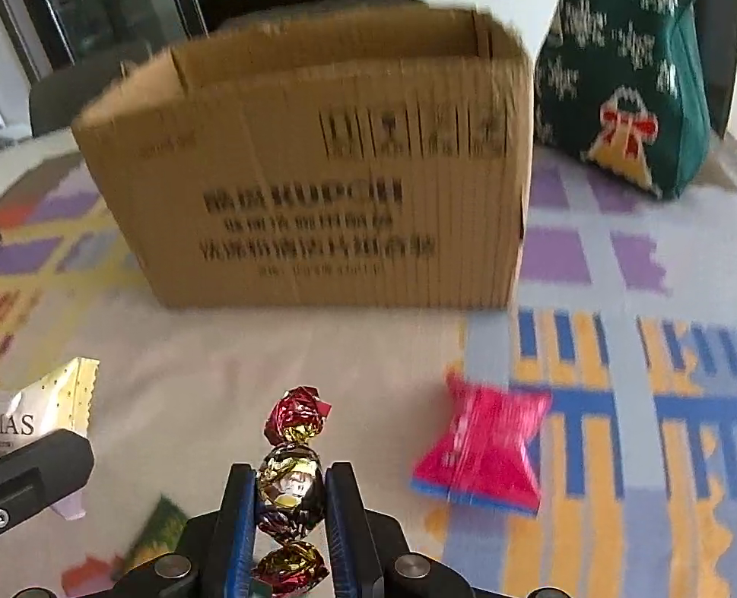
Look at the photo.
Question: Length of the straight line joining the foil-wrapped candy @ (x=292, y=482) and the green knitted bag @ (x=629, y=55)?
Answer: 38 centimetres

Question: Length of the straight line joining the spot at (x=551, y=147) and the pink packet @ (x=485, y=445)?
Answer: 33 centimetres

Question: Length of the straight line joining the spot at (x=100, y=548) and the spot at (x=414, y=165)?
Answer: 25 centimetres

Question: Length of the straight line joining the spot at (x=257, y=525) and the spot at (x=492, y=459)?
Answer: 12 centimetres

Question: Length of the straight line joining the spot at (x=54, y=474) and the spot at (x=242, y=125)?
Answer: 17 centimetres

